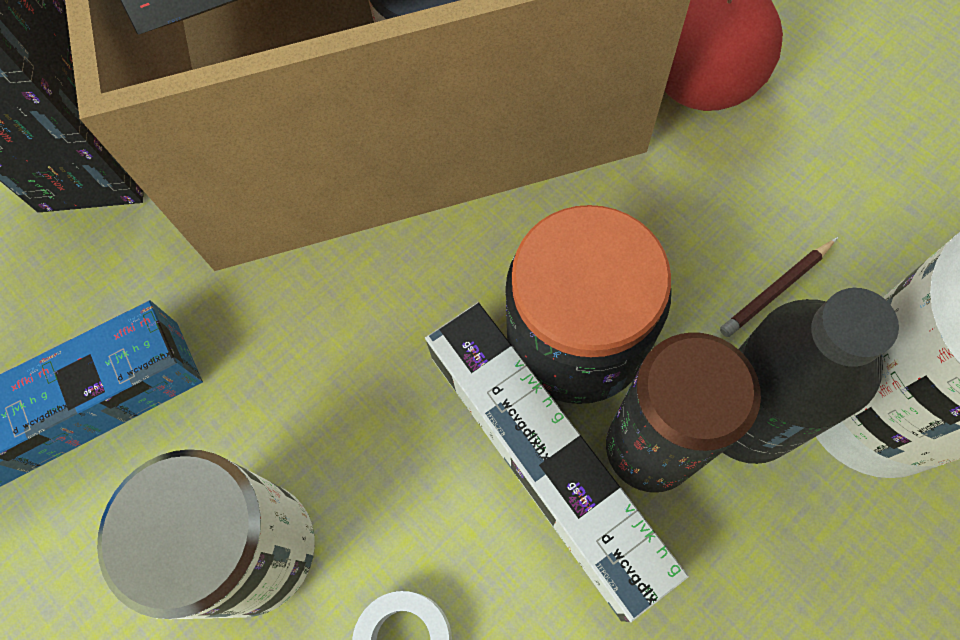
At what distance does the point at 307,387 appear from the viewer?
0.484 meters

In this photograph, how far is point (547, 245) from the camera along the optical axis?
0.400 metres

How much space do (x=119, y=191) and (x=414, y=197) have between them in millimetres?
198

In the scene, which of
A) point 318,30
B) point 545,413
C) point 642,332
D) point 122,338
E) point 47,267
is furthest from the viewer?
point 318,30

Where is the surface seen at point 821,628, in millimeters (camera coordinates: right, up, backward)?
(185, -167, -424)

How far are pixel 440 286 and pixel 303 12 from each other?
24.6 centimetres

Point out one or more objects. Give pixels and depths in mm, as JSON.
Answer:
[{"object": "pencil", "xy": [775, 290], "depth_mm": 485}, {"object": "bottle", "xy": [814, 368], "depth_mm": 336}]

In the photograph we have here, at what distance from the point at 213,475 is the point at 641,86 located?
1.038ft

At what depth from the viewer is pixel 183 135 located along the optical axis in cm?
38.5

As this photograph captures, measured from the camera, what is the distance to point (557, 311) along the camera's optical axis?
1.271ft

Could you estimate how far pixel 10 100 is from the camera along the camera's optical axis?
16.69 inches

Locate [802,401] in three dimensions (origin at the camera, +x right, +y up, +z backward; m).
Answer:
(0.144, -0.036, -0.348)

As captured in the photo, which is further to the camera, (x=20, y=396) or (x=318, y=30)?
(x=318, y=30)

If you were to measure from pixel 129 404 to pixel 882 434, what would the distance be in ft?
1.367

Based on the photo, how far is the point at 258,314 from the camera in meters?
0.502

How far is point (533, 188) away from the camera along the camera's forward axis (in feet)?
1.724

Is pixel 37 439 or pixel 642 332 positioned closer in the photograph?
pixel 642 332

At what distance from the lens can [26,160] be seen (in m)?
0.477
